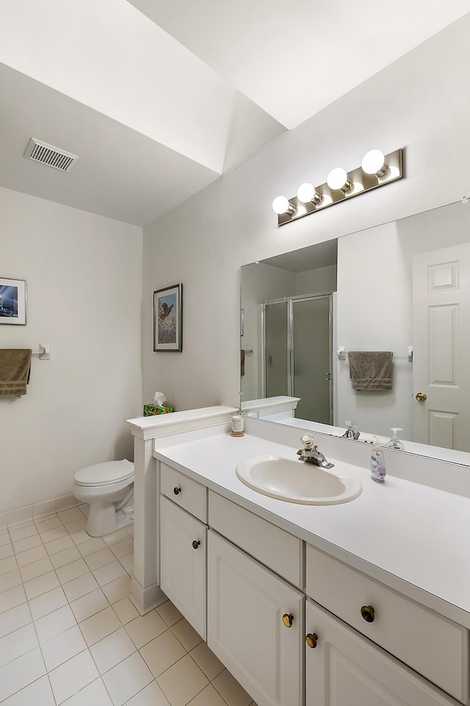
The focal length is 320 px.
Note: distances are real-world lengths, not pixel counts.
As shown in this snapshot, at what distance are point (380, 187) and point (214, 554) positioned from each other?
5.10 feet

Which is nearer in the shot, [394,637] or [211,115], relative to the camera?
[394,637]

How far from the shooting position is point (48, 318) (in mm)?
2412

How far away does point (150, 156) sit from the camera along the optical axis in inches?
73.8

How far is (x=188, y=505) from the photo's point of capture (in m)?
1.30

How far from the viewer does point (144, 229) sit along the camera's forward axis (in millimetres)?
2885

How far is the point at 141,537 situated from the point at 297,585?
925 millimetres

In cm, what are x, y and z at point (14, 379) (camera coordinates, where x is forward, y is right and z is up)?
(218, -151, -18)

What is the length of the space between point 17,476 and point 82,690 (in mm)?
1546

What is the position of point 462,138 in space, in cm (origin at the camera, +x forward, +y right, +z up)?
(110, 78, 73)

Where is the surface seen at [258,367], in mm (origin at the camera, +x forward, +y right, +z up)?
(1806, 135, -81)

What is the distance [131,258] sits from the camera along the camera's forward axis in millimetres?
2838

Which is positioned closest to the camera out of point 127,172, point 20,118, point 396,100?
point 396,100

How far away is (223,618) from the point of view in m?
1.11

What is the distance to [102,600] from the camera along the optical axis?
5.19ft

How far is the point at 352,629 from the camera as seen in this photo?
758 mm

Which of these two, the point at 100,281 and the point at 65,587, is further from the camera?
the point at 100,281

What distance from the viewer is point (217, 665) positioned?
1261 mm

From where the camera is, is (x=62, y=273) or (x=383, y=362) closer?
(x=383, y=362)

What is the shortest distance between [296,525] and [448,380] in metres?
0.74

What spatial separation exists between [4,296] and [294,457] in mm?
2187

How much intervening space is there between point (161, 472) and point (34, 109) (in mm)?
1800

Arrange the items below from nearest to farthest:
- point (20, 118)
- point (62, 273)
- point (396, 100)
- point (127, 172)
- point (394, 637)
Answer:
point (394, 637) < point (396, 100) < point (20, 118) < point (127, 172) < point (62, 273)
